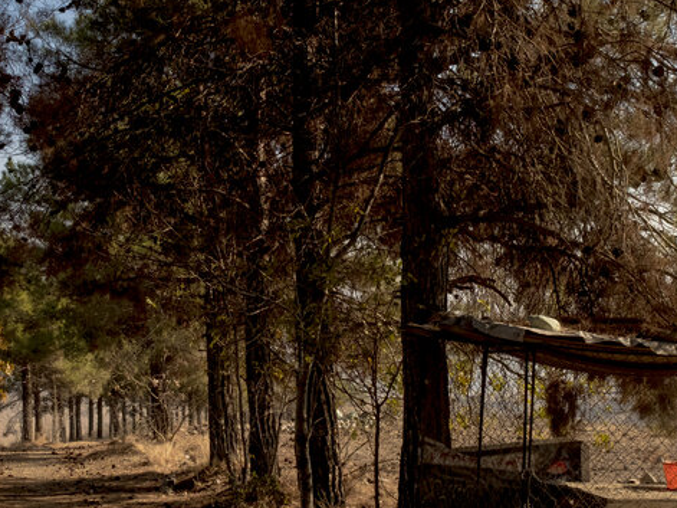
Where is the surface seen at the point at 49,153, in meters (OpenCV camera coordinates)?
(-3.57, -1.24, 10.69)

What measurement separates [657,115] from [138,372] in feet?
51.5

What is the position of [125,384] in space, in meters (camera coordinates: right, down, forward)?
(-4.79, 2.95, 19.30)

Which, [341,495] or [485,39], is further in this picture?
[341,495]

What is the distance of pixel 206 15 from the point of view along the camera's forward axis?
793 cm

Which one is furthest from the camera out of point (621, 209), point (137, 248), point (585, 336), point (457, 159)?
point (137, 248)

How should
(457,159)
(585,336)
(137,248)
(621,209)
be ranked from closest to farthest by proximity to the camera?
(585,336) < (621,209) < (457,159) < (137,248)

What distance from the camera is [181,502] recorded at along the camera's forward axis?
12.0 meters

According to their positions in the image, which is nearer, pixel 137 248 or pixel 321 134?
pixel 321 134

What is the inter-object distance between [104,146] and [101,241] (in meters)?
3.11

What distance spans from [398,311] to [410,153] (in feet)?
4.64

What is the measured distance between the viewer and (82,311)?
19.9m

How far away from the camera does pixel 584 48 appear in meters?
6.25

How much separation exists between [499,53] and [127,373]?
11.1 m

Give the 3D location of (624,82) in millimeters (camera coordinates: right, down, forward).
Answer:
(2071, -1235, 6517)

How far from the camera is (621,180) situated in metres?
6.32

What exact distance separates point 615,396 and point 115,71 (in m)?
5.24

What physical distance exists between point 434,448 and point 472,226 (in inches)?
79.0

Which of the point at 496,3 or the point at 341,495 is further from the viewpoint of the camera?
the point at 341,495

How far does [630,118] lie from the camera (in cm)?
666

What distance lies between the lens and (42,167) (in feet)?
29.6

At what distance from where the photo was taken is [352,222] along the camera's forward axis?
7766 millimetres

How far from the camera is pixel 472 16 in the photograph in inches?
249
